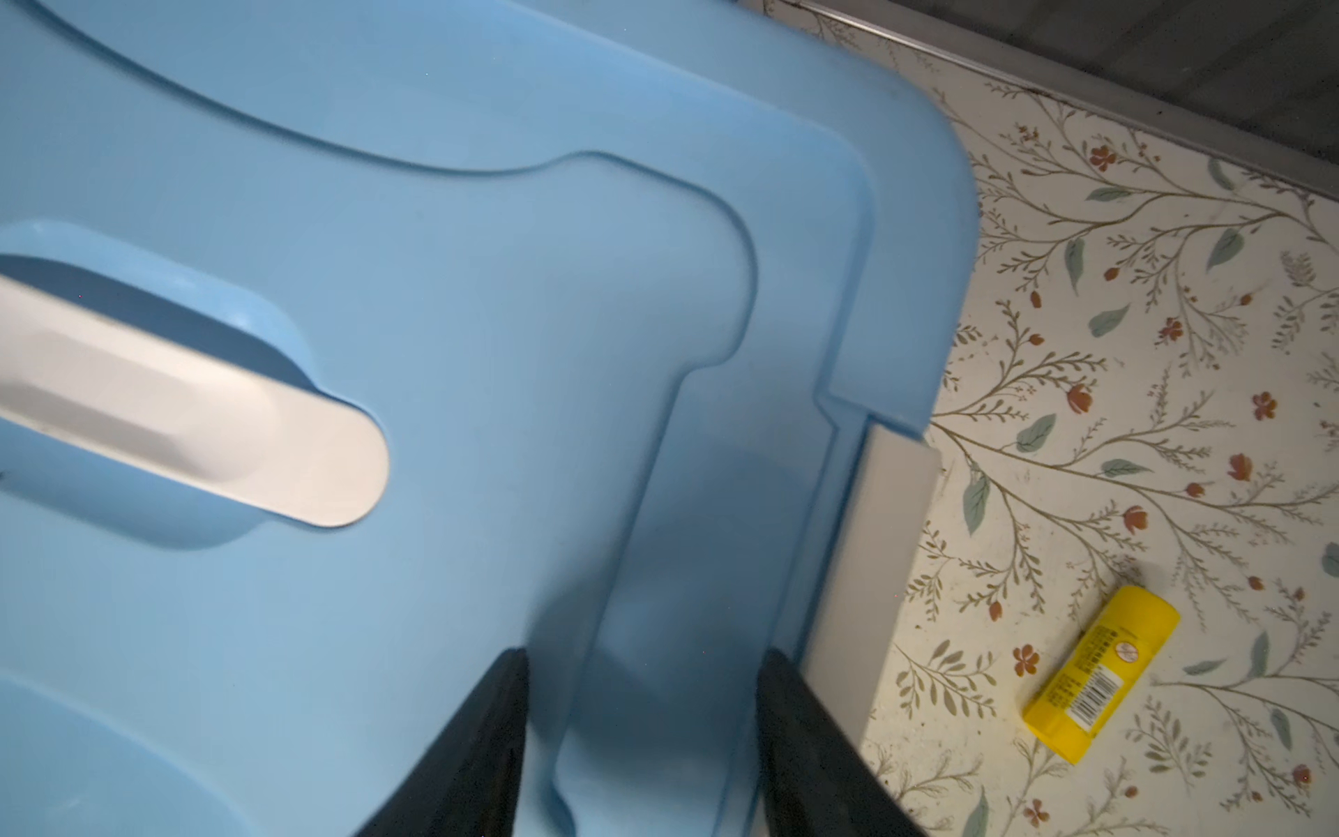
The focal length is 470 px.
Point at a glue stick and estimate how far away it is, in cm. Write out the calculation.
Pixel: (1100, 662)
Opposite edges: (1045, 744), (1153, 594)
Apparent size = sqrt((1153 - 1045)^2 + (744 - 594)^2) = 185 px
Physical size: about 9.8 cm
Depth = focal length * physical size / apparent size = 470 * 9.8 / 185 = 24.9 cm
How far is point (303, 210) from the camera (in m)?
0.101
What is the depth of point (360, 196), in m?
0.102
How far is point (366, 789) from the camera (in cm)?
9.5
